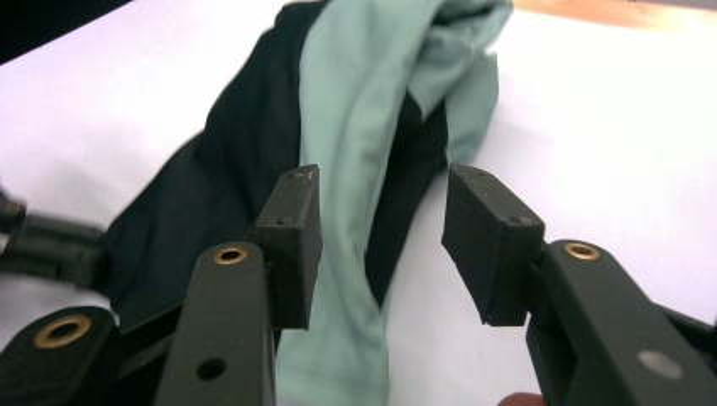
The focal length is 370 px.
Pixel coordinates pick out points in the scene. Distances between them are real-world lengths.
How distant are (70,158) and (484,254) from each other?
0.313 meters

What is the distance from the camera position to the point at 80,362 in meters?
0.050

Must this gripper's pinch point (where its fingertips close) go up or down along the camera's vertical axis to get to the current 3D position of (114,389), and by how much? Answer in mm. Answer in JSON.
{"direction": "down", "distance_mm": 22}

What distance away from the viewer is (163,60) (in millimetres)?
354

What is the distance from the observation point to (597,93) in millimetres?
259

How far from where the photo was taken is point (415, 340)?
0.547 ft

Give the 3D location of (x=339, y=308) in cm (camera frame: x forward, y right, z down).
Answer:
(16.1, -0.8, 4.6)

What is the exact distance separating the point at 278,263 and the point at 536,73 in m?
0.280

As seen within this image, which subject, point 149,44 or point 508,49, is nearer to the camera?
point 508,49

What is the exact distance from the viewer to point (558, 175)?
0.713 feet

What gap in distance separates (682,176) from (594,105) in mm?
72

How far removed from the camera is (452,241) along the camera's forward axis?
0.338 ft

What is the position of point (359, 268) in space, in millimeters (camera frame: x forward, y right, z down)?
(164, 1, 29)

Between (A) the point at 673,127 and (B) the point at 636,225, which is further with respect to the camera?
(A) the point at 673,127

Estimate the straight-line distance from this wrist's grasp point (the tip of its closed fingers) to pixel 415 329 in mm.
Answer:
80

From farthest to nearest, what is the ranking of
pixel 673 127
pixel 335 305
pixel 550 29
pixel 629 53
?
pixel 550 29 → pixel 629 53 → pixel 673 127 → pixel 335 305

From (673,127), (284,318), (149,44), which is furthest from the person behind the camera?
(149,44)

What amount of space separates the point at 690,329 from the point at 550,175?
0.548 ft

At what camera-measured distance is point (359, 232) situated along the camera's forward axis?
0.171 metres

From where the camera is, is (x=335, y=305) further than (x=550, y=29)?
No

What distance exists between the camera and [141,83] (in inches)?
13.04

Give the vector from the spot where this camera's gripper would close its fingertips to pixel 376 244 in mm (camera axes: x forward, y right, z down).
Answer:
(75, 1, 15)

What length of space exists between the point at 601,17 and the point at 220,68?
1.206 feet

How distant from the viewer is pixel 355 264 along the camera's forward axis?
163mm

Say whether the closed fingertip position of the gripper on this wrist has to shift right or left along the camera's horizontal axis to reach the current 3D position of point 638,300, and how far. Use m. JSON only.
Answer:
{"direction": "right", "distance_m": 0.037}

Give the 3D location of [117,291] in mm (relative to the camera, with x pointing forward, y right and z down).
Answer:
(190, -125, 46)

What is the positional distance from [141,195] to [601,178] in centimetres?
27.6
